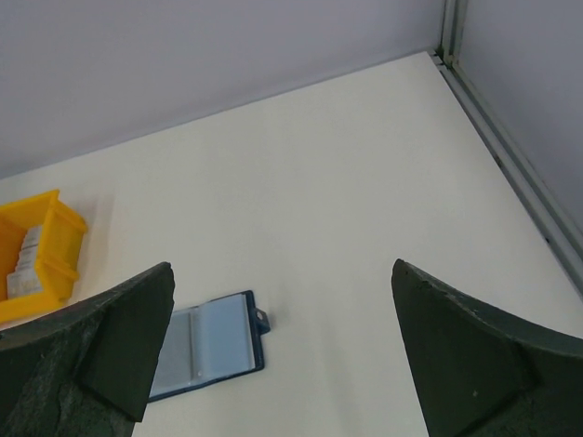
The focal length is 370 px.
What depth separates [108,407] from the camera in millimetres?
93

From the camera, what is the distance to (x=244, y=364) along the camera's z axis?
1.392ft

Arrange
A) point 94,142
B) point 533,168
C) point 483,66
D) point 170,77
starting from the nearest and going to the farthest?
1. point 533,168
2. point 483,66
3. point 170,77
4. point 94,142

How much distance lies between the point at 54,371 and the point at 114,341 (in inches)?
0.97

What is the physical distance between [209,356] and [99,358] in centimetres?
38.0

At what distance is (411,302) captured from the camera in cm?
12.6

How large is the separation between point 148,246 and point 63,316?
49.6 centimetres

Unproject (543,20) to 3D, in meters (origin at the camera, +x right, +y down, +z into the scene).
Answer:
(0.289, -0.226, 0.412)

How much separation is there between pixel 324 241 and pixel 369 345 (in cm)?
14.6

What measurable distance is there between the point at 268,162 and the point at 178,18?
0.851 ft

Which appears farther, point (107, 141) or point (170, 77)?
point (107, 141)

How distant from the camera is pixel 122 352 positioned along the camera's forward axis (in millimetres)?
100

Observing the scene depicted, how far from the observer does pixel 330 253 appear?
47.7cm

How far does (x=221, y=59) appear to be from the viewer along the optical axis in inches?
24.49

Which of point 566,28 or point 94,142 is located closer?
point 566,28

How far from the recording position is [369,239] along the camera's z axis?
0.475 metres

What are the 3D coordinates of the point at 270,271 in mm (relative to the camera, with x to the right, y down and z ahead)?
(-28, 70, 484)

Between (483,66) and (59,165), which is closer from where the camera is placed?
(483,66)

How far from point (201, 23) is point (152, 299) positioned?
56.6 cm

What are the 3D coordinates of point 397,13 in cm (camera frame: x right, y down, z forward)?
(17.8, -34.5, 60.7)

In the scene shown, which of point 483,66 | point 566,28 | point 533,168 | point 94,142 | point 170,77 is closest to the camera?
point 566,28

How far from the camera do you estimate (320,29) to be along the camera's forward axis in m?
0.607

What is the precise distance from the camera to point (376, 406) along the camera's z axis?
370mm
